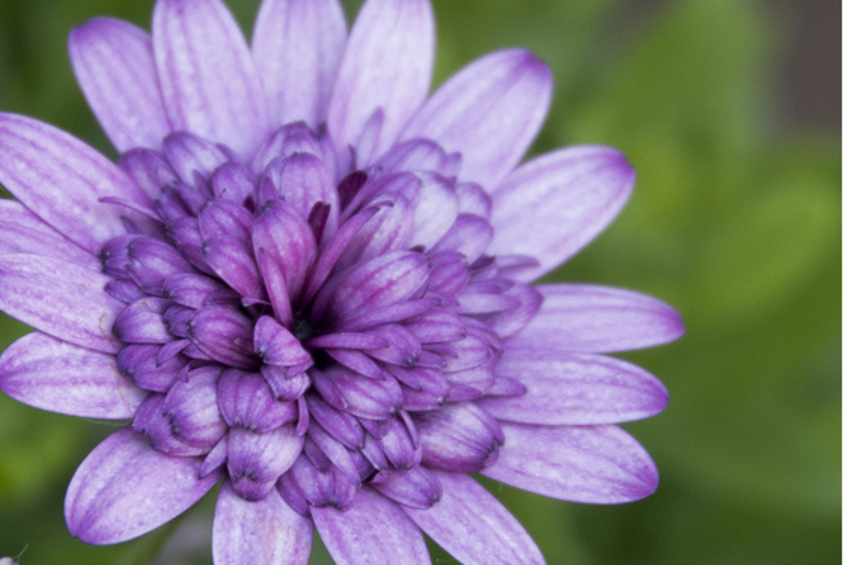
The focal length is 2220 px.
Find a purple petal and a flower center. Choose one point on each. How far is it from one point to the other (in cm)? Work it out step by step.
Purple petal: at (384, 62), depth: about 16.5 cm
Flower center: at (308, 312), depth: about 15.9 cm
Offset across the image: about 1.9 cm
Depth offset = 16.5 - 15.9 = 0.6 cm
Total distance = sqrt(offset across the image^2 + depth offset^2) = sqrt(1.9^2 + 0.6^2) = 2.0 cm
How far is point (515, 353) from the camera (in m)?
0.159
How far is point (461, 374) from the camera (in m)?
0.155
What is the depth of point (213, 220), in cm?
15.4
